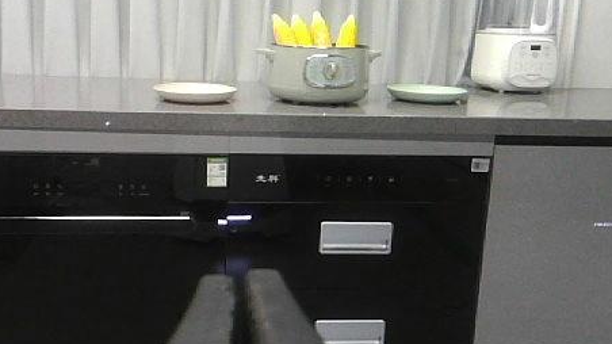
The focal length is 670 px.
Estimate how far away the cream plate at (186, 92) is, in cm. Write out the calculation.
True size ≈ 18.2 cm
Opposite edges: (156, 92), (236, 92)
Size in pixels = 236 - 156 = 80 px
Depth = focal length * true size / size in pixels = 670 * 18.2 / 80 = 152.4 cm
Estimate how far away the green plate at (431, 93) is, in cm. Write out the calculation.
True size ≈ 18.7 cm
Opposite edges: (387, 91), (465, 96)
Size in pixels = sqrt((465 - 387)^2 + (96 - 91)^2) = 78 px
Depth = focal length * true size / size in pixels = 670 * 18.7 / 78 = 160.6 cm
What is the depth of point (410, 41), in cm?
206.8
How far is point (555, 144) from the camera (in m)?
1.50
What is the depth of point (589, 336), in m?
1.61
